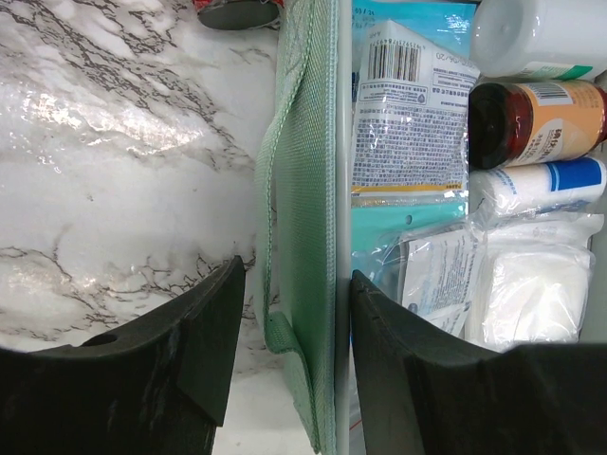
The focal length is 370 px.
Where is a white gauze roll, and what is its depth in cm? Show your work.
Position in the image: (508, 191)
Edges: (535, 165), (541, 211)
Apparent span = sqrt((541 - 535)^2 + (211 - 165)^2) = 46 px
Actual span: about 2.7 cm
Depth = focal length * actual span / apparent span = 370 * 2.7 / 46 = 21.7 cm
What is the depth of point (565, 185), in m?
0.208
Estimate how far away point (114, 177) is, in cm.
17.7
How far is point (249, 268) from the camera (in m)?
0.202
